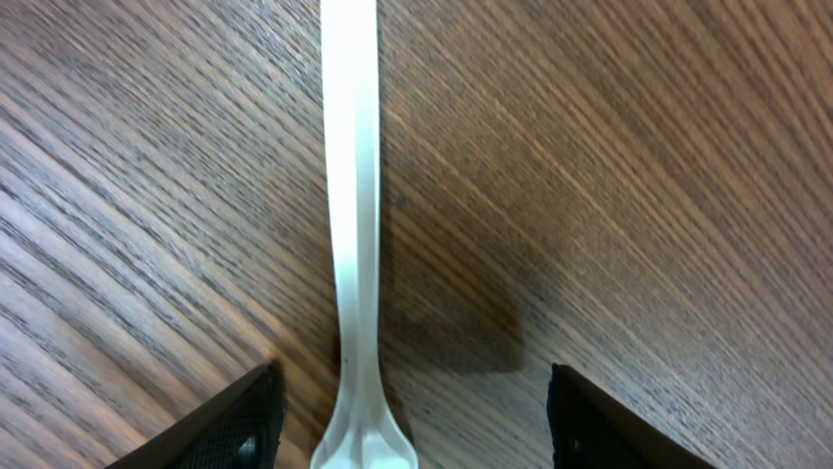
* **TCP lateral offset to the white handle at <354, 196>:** left 1.3 centimeters
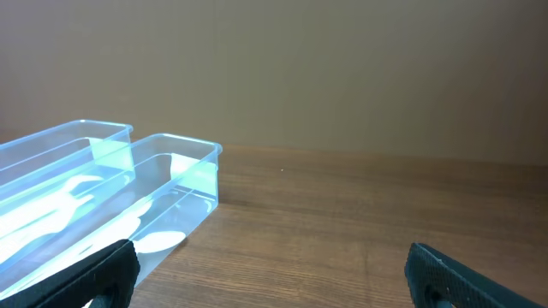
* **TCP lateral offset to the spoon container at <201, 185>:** left 10.0 centimeters
